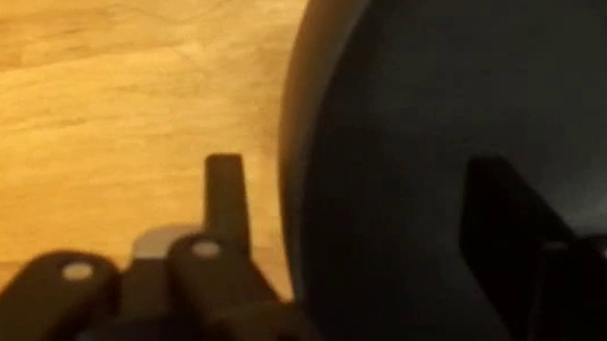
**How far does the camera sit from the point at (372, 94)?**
21.1 cm

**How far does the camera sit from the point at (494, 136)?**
22.8 cm

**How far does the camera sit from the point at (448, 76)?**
21.7 cm

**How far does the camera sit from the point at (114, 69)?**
27.1 cm

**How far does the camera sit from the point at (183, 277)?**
11.8 cm

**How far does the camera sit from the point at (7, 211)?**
30.7 cm

